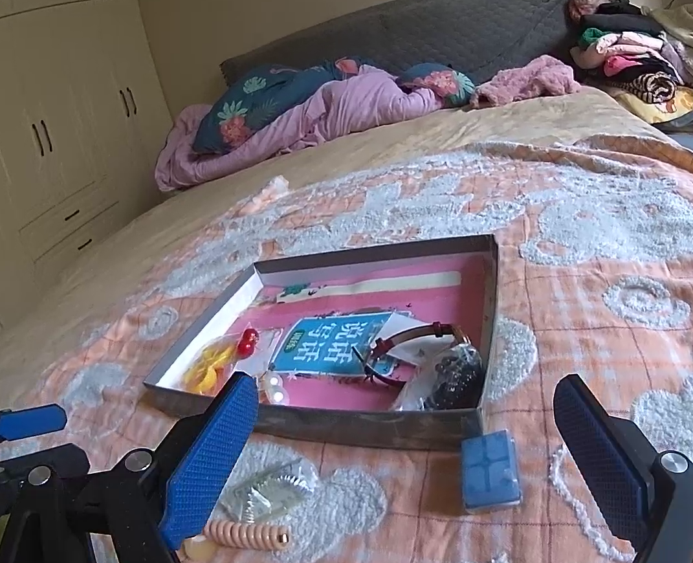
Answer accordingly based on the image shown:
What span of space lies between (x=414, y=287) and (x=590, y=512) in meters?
0.281

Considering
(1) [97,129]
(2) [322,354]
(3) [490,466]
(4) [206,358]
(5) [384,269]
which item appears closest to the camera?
(3) [490,466]

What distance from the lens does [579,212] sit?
431 mm

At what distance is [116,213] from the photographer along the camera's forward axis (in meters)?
2.331

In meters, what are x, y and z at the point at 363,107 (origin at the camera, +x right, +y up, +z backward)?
(0.054, 0.694, -1.486)

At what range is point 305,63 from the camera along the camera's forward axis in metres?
2.072

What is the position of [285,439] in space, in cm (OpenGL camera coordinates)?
(-4.9, -12.0, -28.6)

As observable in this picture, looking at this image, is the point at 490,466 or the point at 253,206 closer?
the point at 490,466

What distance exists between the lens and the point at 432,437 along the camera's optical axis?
0.747 ft

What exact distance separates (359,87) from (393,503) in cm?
157.7

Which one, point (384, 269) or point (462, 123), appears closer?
point (384, 269)

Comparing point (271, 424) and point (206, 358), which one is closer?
point (271, 424)

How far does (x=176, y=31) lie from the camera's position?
2350mm

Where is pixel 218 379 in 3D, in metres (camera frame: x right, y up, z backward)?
(-0.124, -0.092, -0.359)

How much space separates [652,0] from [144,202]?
3.442 metres

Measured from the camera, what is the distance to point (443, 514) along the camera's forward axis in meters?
0.198

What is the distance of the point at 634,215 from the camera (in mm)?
383

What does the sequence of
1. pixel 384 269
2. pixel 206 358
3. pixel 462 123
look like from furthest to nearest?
pixel 462 123 → pixel 384 269 → pixel 206 358

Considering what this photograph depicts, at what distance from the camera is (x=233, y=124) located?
1541mm

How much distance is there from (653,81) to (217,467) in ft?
5.517

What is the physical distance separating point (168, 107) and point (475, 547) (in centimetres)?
329.0

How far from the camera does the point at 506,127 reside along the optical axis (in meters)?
0.948

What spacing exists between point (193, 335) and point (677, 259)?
503 millimetres
